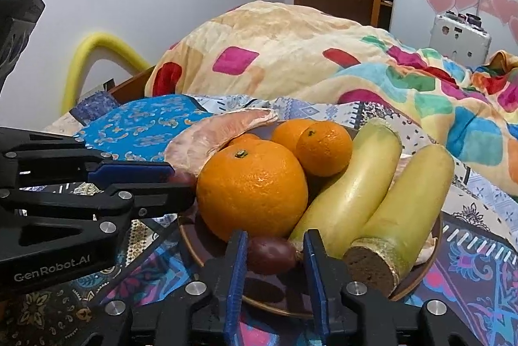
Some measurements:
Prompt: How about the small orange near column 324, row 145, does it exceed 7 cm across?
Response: no

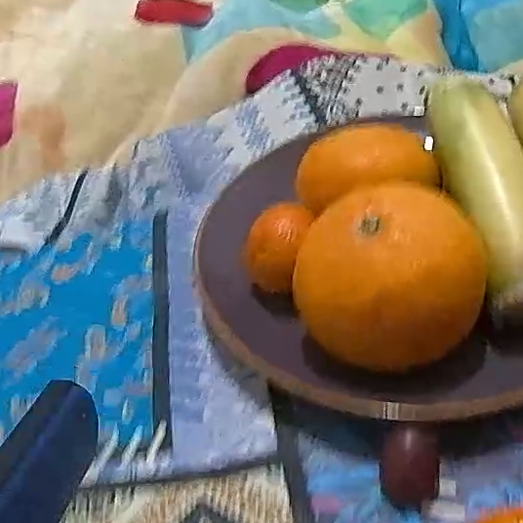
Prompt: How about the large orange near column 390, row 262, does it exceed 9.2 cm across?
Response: no

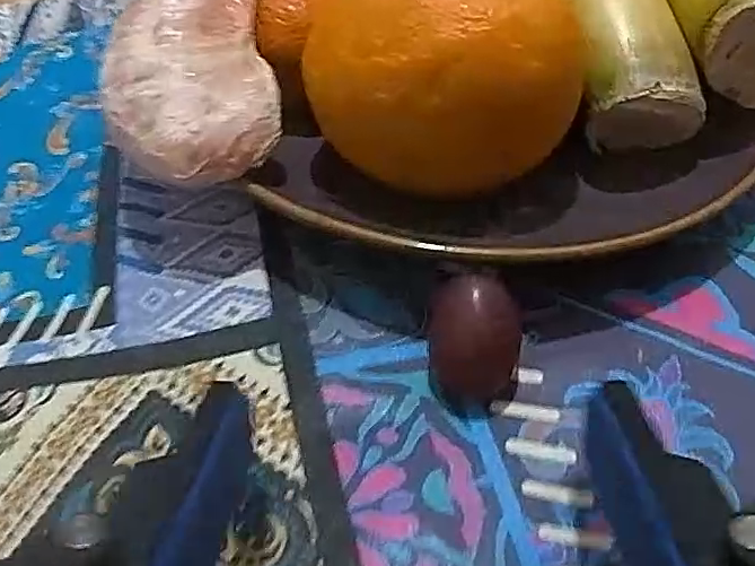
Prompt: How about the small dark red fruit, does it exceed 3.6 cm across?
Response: no

